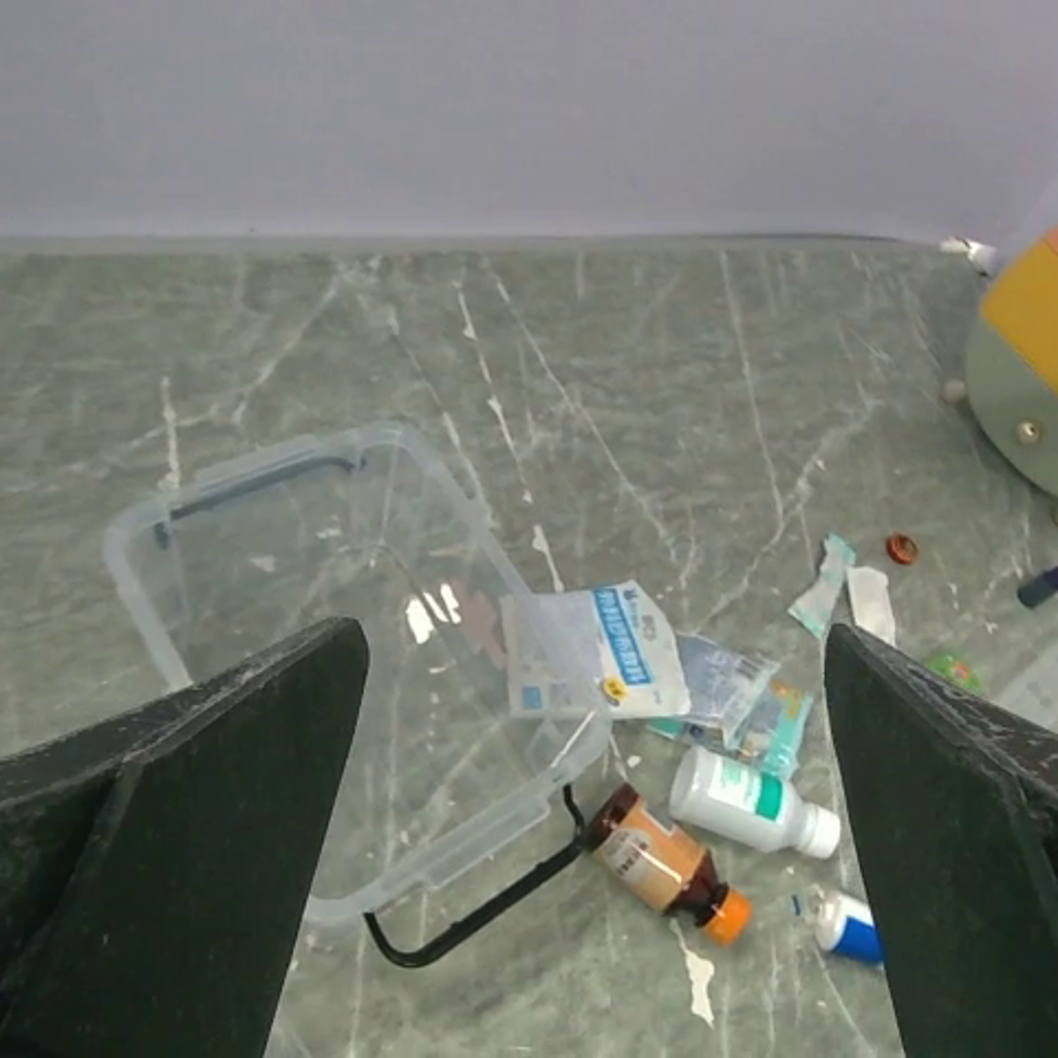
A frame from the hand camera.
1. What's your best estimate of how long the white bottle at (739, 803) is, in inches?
4.1 in
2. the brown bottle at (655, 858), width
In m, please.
0.041 m
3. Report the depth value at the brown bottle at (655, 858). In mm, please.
468 mm
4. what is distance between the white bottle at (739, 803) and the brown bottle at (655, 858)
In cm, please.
6.2 cm
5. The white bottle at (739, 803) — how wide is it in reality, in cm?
4.2 cm
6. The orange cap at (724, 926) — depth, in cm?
47.0 cm
